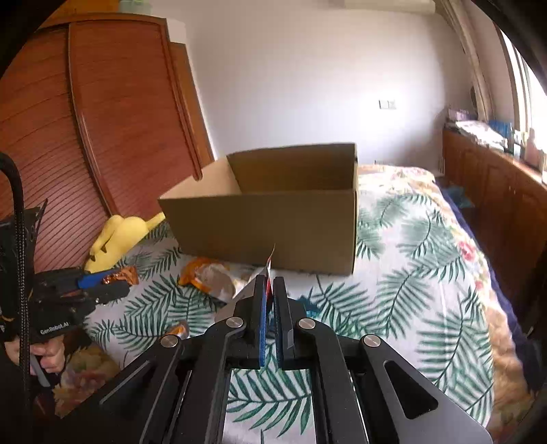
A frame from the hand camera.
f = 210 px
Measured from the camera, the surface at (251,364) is 6.7 centimeters away.
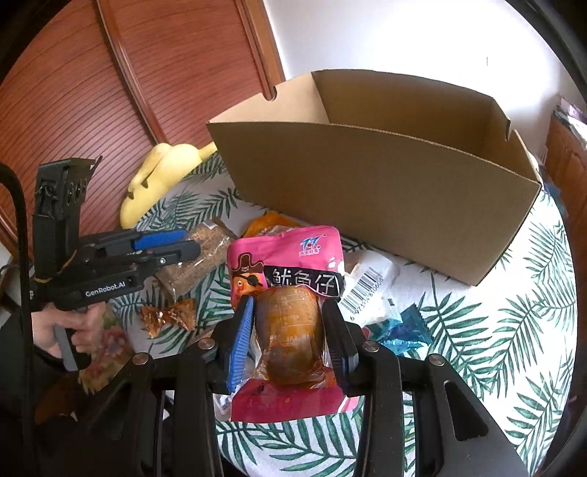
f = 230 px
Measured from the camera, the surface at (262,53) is 90.3 centimeters away.
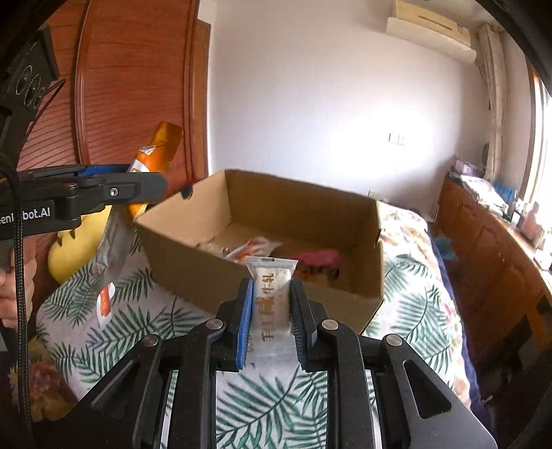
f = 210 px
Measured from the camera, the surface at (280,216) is 42.2 centimeters away.
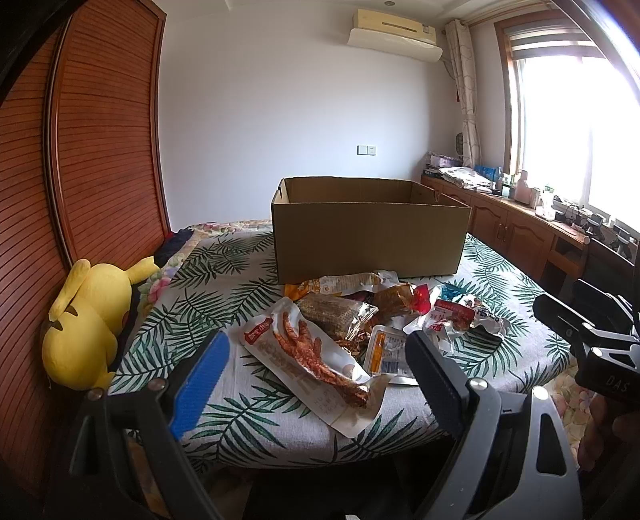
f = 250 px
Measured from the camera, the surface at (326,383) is 20.0 centimeters away.
